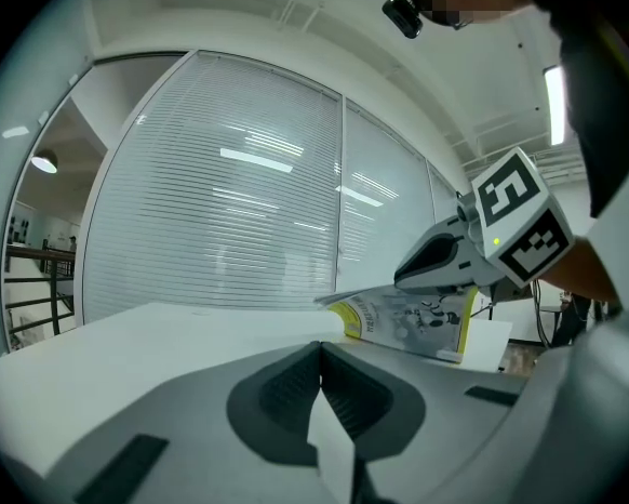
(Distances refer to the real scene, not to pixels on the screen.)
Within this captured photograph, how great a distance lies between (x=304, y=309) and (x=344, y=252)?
1.084 feet

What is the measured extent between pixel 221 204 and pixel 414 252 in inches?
24.72

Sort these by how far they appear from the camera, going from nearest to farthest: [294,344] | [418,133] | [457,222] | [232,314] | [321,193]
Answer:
[457,222] → [294,344] → [232,314] → [321,193] → [418,133]

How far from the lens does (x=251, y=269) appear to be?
584 mm

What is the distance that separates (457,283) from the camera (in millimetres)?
130

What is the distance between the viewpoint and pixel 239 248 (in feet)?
1.882

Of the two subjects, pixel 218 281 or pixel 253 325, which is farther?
pixel 218 281

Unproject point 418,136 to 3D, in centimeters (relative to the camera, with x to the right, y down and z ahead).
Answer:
(112.9, -127.6, 140.2)

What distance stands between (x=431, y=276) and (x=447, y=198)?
6.906 feet

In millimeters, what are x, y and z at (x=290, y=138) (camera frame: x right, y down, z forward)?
(-121, -564, 723)

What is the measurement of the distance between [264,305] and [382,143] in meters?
1.326

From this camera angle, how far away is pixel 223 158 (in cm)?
57.1

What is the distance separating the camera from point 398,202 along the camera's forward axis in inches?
40.86

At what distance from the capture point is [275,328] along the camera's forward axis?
38.0 centimetres

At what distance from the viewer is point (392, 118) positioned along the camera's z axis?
1204 mm

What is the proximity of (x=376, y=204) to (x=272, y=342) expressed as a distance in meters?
0.912

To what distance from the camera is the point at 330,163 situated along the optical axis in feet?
2.664

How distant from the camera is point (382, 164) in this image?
39.85 inches

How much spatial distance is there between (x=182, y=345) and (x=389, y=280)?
0.981 m

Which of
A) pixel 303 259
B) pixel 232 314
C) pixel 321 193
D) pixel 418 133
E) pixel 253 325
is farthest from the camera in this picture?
pixel 418 133

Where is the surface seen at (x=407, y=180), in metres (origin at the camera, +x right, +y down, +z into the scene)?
(0.743, -0.583, 1.146)

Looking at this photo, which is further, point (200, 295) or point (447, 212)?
point (447, 212)

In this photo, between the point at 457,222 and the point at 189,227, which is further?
the point at 189,227
